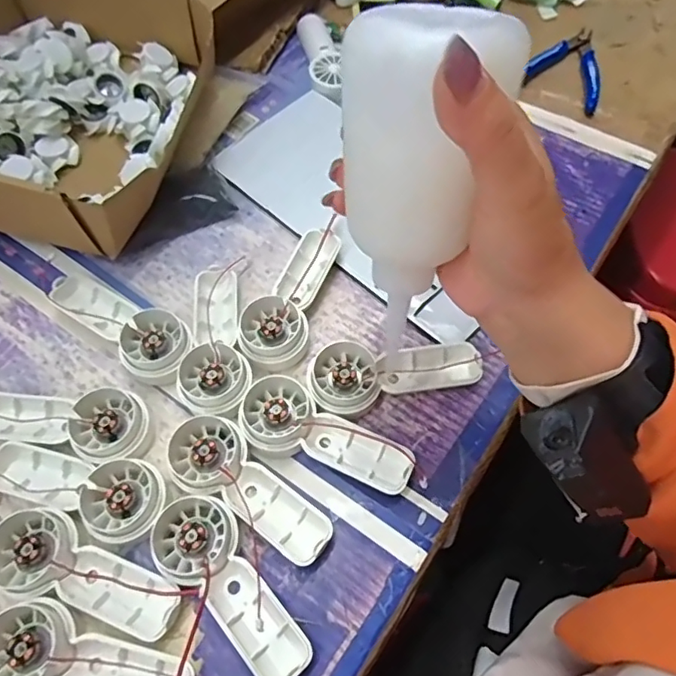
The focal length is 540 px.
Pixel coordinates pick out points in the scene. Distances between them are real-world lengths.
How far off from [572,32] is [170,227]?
1.469ft

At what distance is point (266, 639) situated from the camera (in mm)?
291

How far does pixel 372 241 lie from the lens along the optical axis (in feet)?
0.751

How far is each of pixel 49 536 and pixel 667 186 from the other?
0.848 m

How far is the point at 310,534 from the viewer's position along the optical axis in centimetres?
31.3

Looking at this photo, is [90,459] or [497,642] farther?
[497,642]

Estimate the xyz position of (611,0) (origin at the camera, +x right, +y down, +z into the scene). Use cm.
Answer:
(28.6, -35.3, 56.6)

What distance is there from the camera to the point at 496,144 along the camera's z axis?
0.580 ft

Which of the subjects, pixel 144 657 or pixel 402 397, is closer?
pixel 144 657

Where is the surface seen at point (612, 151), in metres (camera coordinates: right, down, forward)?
(0.232, -0.158, 0.457)

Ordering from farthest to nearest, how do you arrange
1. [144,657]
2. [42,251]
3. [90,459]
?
1. [42,251]
2. [90,459]
3. [144,657]

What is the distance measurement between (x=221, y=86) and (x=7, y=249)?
22.4 cm

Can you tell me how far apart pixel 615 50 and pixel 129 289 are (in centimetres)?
50.7

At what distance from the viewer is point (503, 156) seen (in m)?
0.180

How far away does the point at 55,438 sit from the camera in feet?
1.110

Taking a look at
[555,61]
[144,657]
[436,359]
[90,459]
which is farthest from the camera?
[555,61]

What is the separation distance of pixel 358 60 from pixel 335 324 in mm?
219

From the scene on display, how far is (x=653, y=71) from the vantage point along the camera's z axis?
0.507 meters

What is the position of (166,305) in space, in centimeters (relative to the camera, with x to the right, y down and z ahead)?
(-12.6, -2.4, 39.6)

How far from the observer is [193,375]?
358mm

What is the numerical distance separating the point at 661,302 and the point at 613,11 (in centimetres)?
35.7

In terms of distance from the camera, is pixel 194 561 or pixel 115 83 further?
pixel 115 83

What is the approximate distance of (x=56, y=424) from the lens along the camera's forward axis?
349 millimetres
